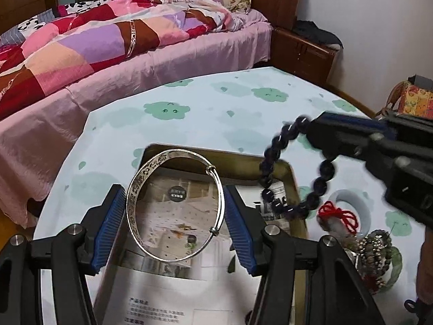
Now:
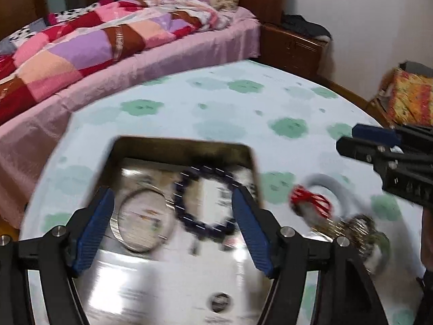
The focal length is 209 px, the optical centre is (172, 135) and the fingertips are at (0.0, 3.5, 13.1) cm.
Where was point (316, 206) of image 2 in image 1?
[345, 222]
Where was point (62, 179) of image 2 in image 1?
[81, 187]
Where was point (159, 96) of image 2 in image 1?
[184, 99]
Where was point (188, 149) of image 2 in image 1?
[221, 160]
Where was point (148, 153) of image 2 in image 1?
[179, 163]
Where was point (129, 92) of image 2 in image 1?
[151, 93]
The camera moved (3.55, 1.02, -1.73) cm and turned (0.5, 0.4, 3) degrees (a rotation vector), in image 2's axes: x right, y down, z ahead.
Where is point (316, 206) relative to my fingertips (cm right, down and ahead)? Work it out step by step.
In image 1: (345, 222)
Lens distortion: too large to triangulate
Depth ~ 16.2 cm
Right of the camera ~ 14.4 cm
Down from the camera ~ 7.0 cm
From the fingertips = (right, down, depth) - fingertips = (14.4, 7.0, 16.2) - (0.0, 3.5, 13.1) = (14.4, 3.5, 3.1) cm
Would closing now pinch that exact spot? no
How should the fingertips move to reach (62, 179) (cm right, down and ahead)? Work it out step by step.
In image 1: (81, 187)
Lens distortion: too large to triangulate
Depth ~ 22.5 cm
Right of the camera ~ -13.3 cm
Down from the camera ~ 5.4 cm
From the fingertips = (right, down, depth) - fingertips = (-13.3, 5.4, 22.5) - (0.0, 3.5, 13.1) = (-13.3, 1.9, 9.4) cm
Would closing now pinch that exact spot? no
